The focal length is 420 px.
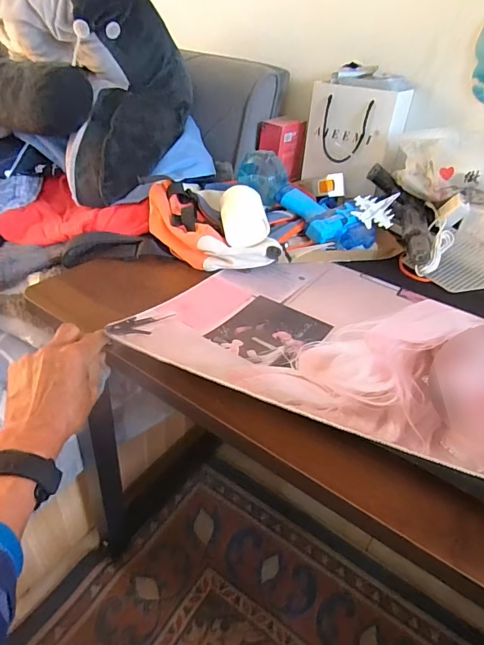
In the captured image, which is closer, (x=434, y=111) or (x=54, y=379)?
(x=54, y=379)

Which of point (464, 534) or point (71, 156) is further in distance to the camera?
point (71, 156)

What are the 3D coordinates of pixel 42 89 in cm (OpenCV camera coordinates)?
(-33.2, -38.7, 69.1)

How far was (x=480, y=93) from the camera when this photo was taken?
75.4cm

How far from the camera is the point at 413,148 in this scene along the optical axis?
75.1 centimetres

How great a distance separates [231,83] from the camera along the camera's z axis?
846 millimetres

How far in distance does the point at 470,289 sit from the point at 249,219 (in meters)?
0.374

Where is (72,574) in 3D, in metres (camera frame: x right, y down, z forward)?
(-0.397, 0.591, 0.977)

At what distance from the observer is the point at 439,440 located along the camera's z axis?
0.426 meters

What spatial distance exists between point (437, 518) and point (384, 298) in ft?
1.145

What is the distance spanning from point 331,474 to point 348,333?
0.706ft

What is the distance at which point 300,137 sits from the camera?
0.910 metres

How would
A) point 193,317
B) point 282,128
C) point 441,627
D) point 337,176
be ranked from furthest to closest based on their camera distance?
point 441,627, point 282,128, point 337,176, point 193,317

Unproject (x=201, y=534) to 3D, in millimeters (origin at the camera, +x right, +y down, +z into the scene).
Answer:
(-105, 550, 1081)

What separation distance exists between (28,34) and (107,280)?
0.497 metres

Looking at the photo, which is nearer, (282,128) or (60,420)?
(60,420)

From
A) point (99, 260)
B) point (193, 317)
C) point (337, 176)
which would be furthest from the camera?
point (337, 176)

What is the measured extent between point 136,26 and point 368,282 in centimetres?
58.5

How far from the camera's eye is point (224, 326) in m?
0.536

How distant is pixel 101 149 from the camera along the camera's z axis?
73.2 cm

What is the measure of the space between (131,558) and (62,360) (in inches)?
31.88

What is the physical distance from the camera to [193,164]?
2.604 feet

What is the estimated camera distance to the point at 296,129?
0.879 metres
